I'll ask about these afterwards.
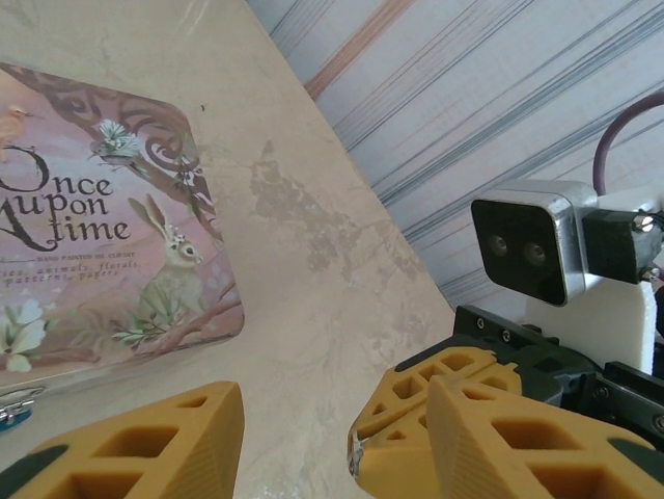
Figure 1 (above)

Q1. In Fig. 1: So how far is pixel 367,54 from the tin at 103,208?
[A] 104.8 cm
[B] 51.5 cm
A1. B

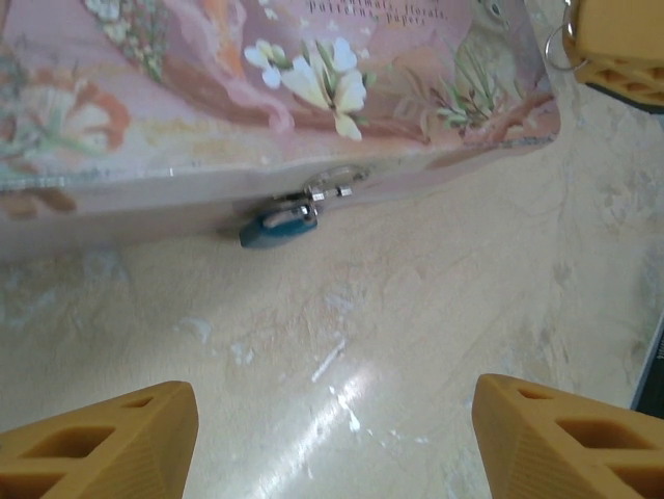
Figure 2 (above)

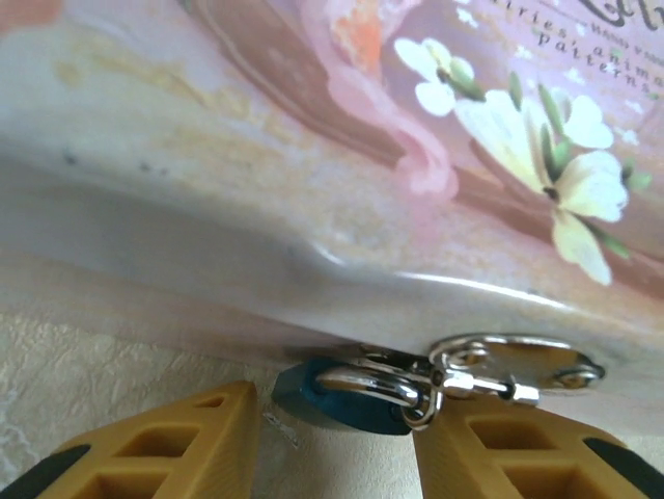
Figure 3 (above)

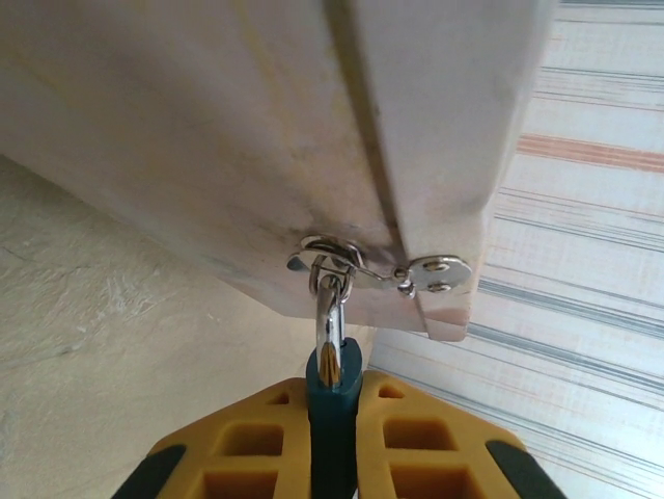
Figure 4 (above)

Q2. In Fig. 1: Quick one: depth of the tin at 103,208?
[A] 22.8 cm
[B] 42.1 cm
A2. A

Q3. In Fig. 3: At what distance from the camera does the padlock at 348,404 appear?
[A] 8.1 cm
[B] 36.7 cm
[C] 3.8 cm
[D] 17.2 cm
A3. A

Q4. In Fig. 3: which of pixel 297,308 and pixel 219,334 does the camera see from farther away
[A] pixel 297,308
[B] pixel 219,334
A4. B

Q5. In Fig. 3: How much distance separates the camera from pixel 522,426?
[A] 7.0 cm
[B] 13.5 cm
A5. A

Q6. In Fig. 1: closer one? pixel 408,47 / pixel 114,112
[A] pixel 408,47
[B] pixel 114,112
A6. B

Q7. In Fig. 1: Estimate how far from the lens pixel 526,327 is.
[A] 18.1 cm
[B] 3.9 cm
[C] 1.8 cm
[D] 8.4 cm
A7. A

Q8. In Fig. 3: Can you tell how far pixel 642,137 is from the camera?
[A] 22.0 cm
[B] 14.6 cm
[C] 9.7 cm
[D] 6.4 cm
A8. D

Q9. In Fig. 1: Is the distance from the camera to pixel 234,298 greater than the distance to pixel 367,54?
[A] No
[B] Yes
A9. A

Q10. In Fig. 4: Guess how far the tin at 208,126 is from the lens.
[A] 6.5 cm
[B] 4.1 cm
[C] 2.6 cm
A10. A

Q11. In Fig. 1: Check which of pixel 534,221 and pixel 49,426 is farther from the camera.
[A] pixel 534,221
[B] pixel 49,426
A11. B

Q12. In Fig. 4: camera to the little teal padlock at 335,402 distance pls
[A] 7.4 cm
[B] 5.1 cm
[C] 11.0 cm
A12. A

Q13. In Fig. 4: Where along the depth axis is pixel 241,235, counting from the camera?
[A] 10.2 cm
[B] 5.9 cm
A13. A

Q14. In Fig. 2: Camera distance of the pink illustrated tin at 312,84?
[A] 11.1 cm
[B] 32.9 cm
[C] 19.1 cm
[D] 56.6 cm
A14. A

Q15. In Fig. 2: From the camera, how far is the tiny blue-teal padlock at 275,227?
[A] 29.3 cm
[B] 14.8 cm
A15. B

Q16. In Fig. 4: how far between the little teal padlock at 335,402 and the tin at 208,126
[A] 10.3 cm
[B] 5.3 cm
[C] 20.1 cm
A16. B

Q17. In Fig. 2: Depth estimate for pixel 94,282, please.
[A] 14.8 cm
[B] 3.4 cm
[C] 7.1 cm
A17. A

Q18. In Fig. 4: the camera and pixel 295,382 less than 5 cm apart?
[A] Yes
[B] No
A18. B

